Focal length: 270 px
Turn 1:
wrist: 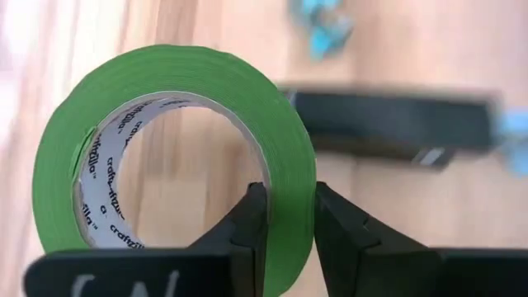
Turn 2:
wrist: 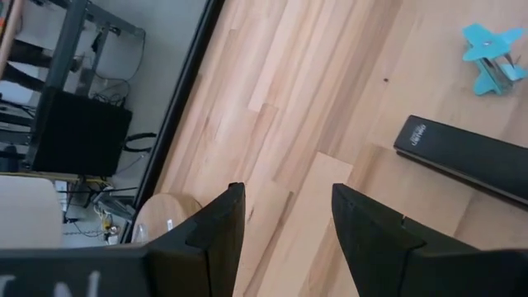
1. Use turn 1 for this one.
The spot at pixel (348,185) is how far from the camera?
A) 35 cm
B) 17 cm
B
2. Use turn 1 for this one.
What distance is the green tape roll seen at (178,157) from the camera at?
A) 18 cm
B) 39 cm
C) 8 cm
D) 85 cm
A
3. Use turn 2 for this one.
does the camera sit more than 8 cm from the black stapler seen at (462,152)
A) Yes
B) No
A
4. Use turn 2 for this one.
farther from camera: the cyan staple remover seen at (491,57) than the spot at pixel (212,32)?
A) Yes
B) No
B
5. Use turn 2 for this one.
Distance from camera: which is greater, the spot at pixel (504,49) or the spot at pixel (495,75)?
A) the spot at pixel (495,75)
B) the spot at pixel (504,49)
A
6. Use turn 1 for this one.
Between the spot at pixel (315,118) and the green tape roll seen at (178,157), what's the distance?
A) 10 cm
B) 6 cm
A
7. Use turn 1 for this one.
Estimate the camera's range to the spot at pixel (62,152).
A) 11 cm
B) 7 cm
A
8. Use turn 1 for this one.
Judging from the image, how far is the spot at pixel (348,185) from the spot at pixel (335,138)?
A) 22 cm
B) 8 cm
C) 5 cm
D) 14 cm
C
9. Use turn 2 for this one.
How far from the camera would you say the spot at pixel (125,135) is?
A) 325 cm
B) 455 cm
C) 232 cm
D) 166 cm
C
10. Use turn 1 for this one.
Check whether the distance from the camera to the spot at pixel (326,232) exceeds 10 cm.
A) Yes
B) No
B
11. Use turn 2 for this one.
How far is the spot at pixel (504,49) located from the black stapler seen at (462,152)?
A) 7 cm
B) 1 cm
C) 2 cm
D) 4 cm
A
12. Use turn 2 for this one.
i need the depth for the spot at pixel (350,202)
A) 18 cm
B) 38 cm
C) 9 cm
C
